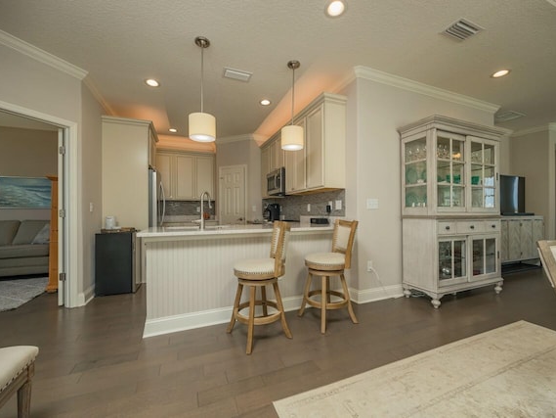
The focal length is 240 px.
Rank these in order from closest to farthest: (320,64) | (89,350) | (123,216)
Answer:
(89,350)
(320,64)
(123,216)

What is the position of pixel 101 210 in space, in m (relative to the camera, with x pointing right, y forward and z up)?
(-2.64, 3.53, -0.03)

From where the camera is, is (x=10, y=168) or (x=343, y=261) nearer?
(x=343, y=261)

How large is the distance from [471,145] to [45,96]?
16.4 feet

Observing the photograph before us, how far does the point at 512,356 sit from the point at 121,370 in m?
2.79

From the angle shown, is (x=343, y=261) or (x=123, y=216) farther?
(x=123, y=216)

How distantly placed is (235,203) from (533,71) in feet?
16.6

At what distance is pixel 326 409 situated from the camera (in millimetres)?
1284

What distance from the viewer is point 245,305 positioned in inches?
84.6

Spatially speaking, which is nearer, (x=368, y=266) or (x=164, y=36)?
(x=164, y=36)

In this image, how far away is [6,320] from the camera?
2.37 meters

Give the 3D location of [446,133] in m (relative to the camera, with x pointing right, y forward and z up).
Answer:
(1.98, 2.79, 0.88)

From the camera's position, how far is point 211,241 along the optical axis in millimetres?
2319

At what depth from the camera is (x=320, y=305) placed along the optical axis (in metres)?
2.18

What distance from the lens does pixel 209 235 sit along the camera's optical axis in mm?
2155

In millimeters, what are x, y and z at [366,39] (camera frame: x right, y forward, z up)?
(892, 2378, 1696)

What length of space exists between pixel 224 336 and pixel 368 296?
1.78m

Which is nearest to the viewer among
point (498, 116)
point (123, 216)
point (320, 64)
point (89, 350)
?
point (89, 350)

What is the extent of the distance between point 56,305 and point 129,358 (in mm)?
1824

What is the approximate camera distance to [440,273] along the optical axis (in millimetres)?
2811

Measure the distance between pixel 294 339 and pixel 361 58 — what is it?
9.83ft

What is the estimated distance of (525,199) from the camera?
16.5 ft

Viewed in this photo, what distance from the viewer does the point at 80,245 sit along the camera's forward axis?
2873mm
